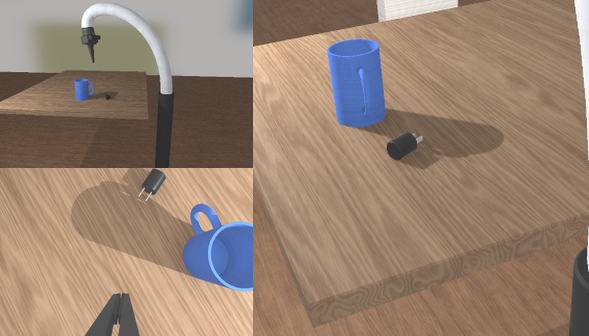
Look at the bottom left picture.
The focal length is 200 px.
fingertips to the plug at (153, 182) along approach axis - 18.1 cm
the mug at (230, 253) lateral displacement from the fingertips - Right 14.9 cm
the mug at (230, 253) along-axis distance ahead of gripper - 17.4 cm
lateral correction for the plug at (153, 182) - Right
